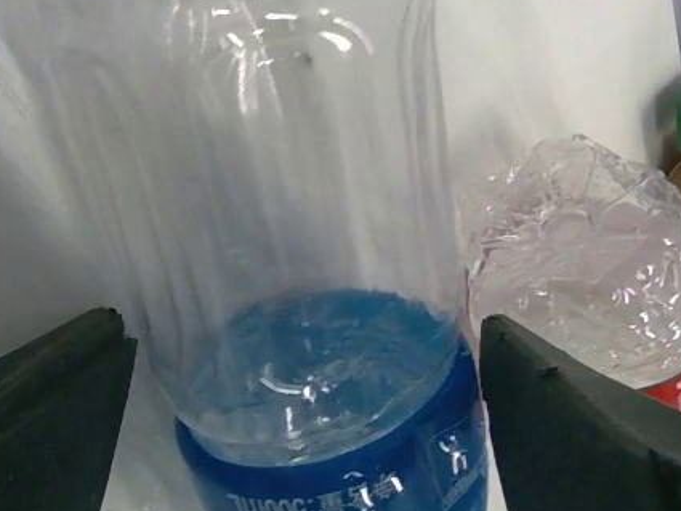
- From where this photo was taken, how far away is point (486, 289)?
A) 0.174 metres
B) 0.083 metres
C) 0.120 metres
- A
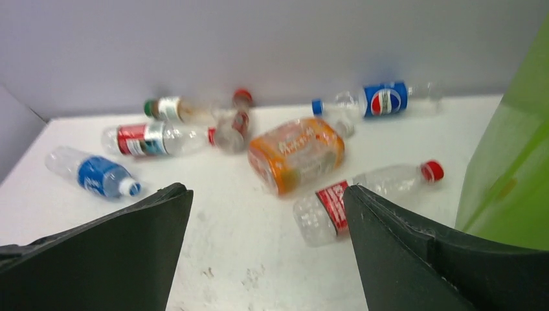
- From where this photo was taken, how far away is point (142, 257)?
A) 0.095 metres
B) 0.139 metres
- A
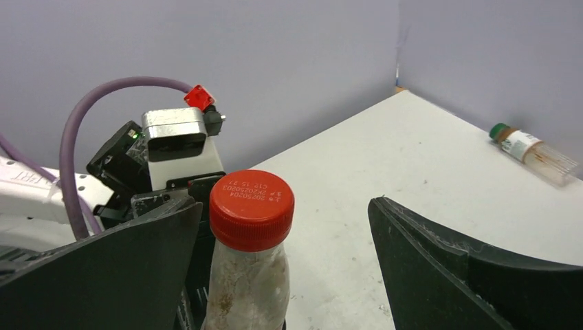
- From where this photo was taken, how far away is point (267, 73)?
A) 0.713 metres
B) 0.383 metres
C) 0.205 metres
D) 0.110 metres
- A
